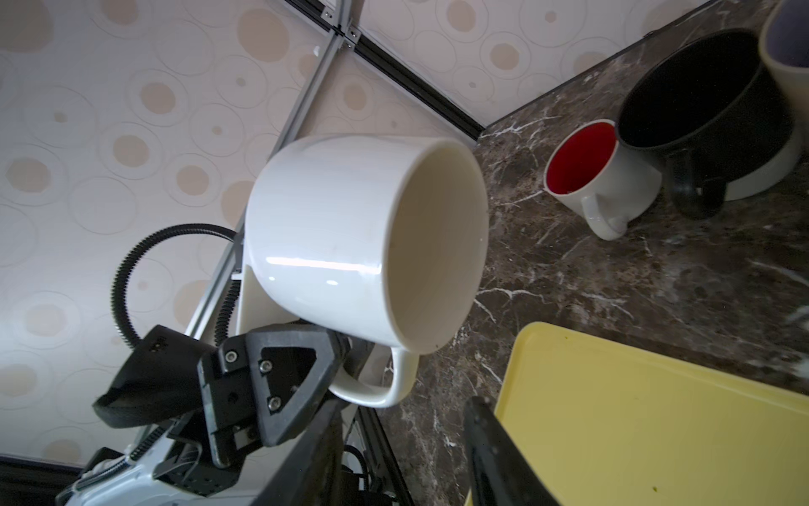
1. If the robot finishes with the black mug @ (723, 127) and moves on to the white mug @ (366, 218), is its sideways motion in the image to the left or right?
left
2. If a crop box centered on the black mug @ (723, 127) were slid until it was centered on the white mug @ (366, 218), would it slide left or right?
left
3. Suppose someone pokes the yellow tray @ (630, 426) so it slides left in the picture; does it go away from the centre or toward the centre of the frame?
toward the centre
